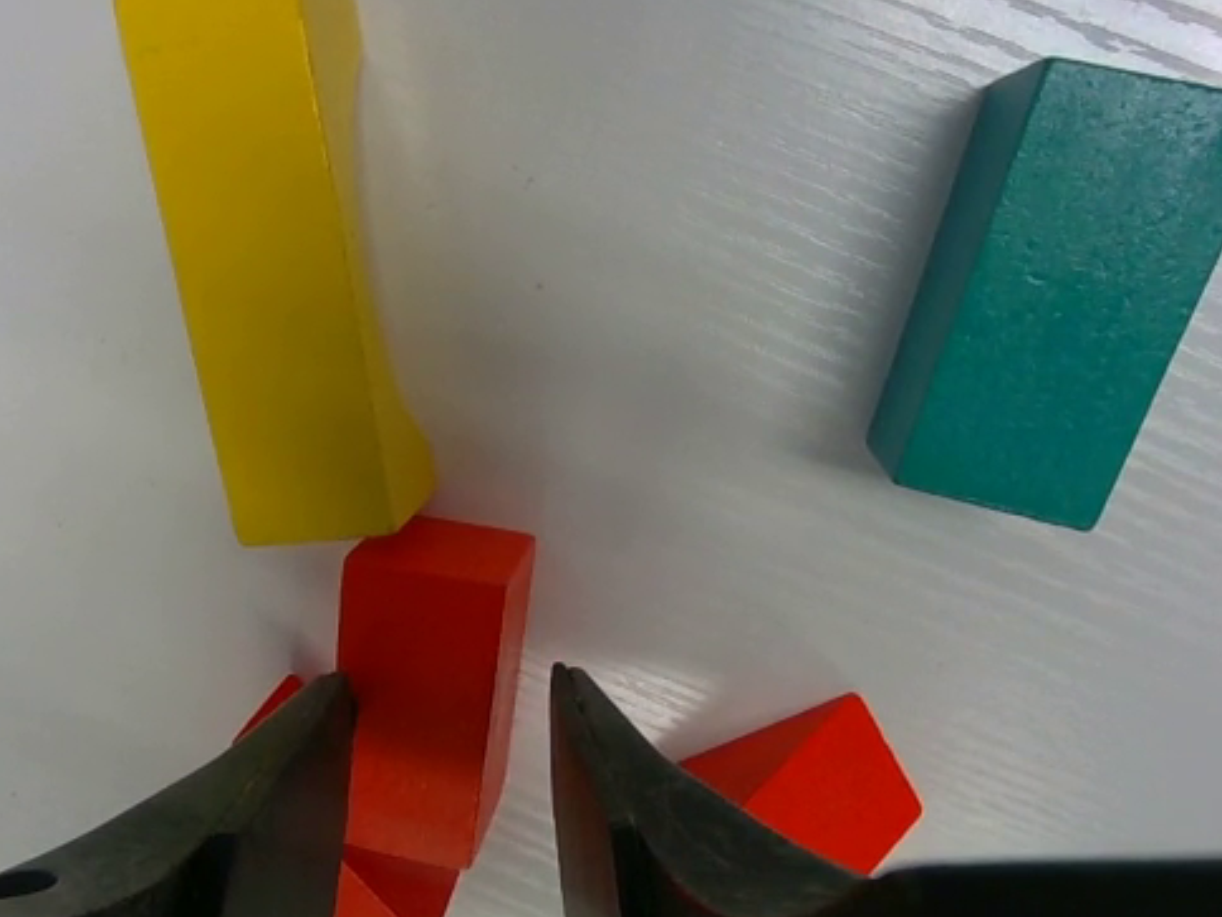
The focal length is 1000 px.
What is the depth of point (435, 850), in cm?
15.2
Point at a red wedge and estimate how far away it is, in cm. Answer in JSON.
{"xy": [374, 898], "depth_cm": 16.0}
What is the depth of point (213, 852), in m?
0.08
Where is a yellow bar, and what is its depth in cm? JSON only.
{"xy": [273, 238], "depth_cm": 13.0}
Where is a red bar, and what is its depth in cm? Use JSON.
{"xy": [433, 670], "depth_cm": 14.5}
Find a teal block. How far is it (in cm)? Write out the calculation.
Position in the image: (1074, 291)
Endpoints: (994, 509), (1144, 75)
Size in pixels = √((1144 - 994)² + (509 - 75)²) = 459 px
Physical size ≈ 4.9 cm
Depth = focal length · physical size / size in pixels = 1000 · 4.9 / 459 = 10.7 cm
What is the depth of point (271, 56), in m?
0.12
